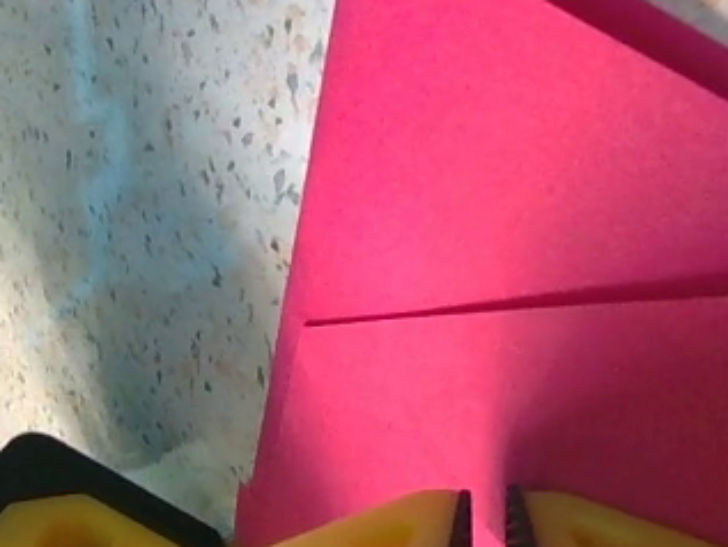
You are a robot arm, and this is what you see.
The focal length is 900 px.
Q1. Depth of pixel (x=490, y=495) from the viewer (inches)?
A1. 3.7

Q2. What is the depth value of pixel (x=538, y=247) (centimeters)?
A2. 8.1

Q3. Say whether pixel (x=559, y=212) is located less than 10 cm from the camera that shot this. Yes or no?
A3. yes

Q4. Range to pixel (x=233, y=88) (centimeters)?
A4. 12.9

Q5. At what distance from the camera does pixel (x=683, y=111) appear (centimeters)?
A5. 6.7

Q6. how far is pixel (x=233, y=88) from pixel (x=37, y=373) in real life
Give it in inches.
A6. 5.2

